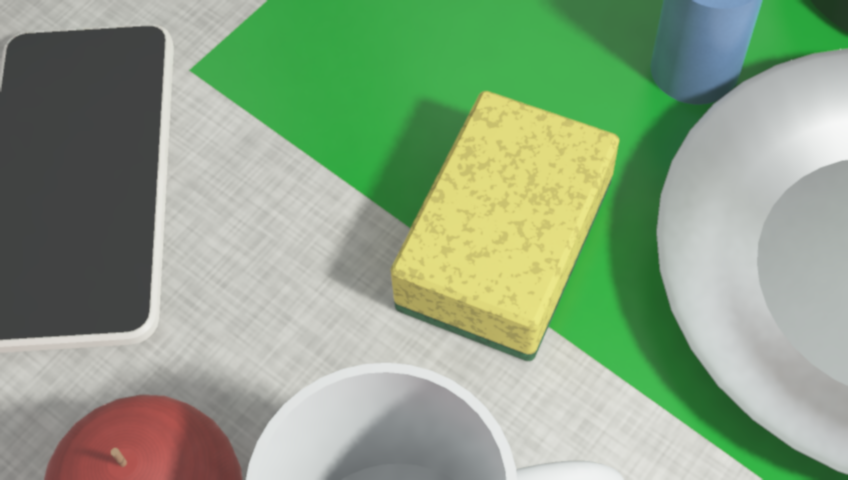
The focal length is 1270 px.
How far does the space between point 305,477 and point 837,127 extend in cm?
25.6

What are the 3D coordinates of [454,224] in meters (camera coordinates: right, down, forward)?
(0.011, -0.006, 0.469)

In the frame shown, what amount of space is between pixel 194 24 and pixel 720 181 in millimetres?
237

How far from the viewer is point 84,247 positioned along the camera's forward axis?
0.50 m

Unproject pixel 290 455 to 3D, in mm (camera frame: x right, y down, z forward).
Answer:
(-42, 68, 400)

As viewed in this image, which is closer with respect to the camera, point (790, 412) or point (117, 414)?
point (117, 414)

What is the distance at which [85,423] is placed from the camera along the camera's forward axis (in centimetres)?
41.4

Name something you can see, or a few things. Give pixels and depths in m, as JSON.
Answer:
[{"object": "phone", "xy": [83, 185], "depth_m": 0.512}]

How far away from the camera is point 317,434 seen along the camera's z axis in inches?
16.04

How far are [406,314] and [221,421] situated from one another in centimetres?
8.0

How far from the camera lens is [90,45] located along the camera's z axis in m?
0.55

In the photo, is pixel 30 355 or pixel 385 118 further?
pixel 385 118

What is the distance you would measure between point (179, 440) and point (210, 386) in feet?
0.23

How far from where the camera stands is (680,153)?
19.42 inches

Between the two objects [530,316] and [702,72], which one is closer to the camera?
[530,316]

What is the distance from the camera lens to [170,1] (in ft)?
1.86

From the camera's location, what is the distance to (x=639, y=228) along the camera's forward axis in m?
0.50

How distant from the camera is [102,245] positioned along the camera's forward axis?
49.8cm
